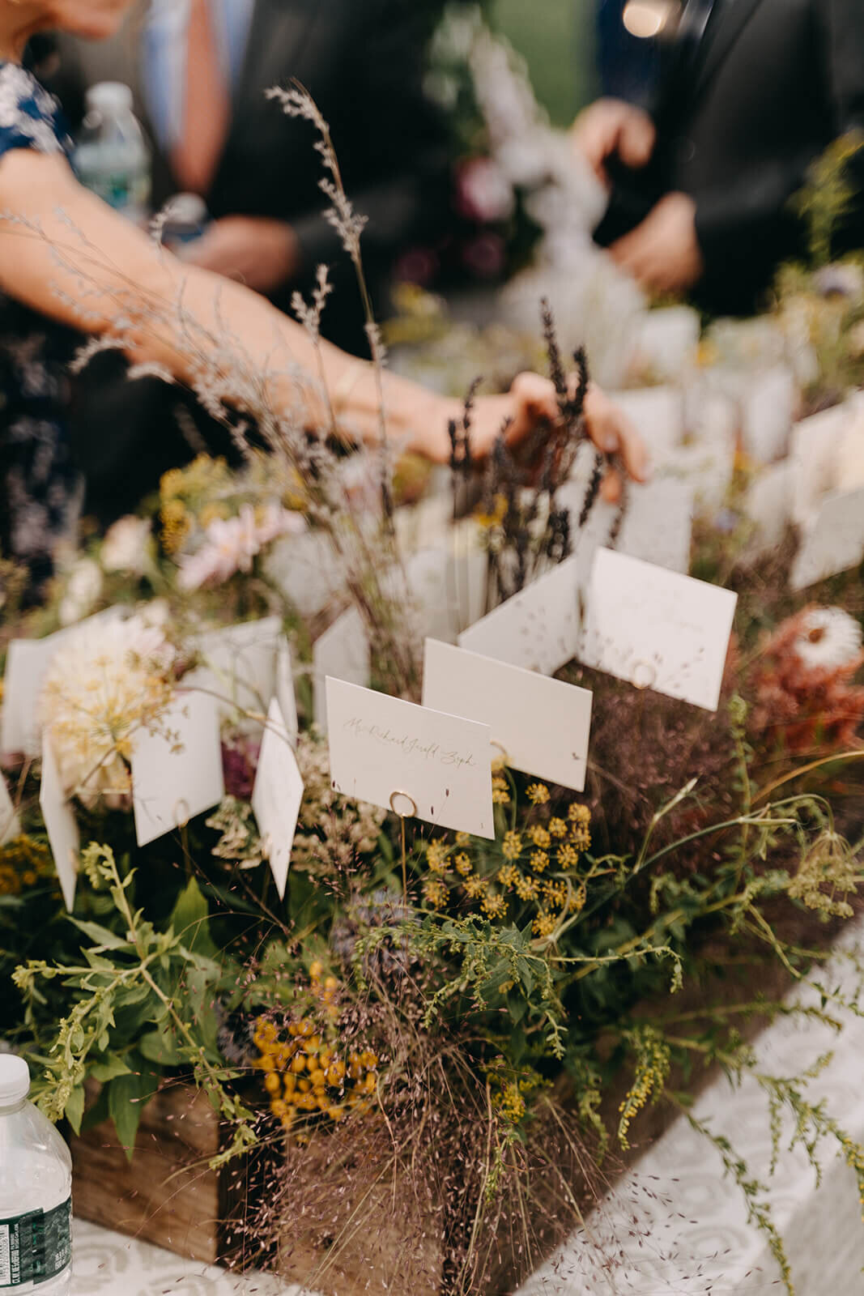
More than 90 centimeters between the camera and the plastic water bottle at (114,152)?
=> yes
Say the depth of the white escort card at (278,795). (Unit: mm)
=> roughly 677 millimeters
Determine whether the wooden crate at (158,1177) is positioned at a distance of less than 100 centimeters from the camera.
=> yes
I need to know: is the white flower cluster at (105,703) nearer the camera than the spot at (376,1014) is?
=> no
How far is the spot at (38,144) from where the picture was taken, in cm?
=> roughly 93 centimeters
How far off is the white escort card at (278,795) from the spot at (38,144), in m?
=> roughly 0.52 meters
